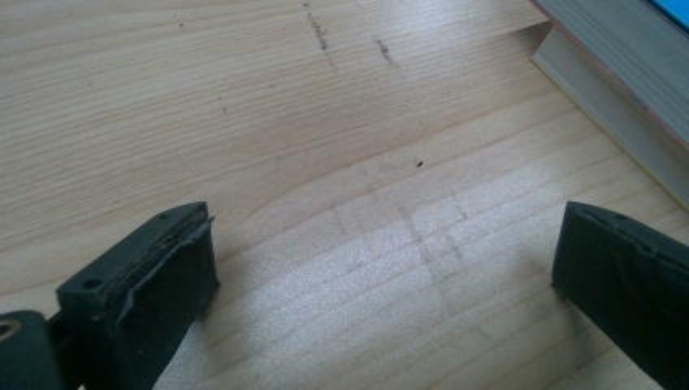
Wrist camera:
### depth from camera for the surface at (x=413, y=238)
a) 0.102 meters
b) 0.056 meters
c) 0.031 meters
a)

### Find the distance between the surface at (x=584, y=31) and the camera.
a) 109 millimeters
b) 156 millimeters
a)

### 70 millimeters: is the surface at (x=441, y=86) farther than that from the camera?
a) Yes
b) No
a)

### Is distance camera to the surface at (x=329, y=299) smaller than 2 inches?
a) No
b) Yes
a)

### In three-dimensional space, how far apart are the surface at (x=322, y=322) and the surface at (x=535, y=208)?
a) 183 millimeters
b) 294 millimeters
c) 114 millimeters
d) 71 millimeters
d)

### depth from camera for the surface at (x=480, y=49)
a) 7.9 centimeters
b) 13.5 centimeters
b)

